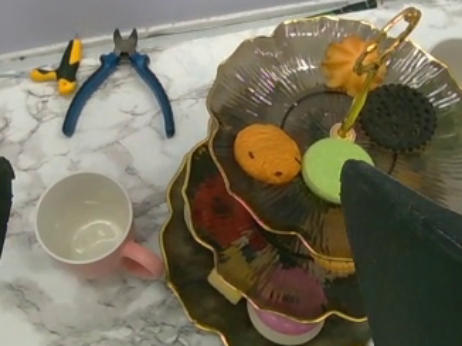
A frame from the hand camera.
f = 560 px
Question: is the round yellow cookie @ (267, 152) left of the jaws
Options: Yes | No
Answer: No

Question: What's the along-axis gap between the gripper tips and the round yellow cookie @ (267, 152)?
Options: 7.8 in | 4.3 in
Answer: 4.3 in

